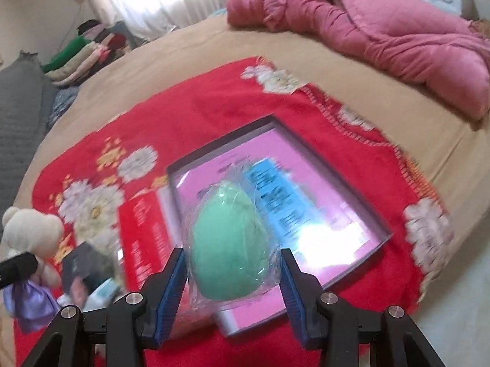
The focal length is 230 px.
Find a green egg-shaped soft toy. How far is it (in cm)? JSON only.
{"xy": [229, 244], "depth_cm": 10.2}
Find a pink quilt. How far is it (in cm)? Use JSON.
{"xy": [377, 23], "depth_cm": 44.2}
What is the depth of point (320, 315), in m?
0.07
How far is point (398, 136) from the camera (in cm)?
34.3
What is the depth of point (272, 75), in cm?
53.4
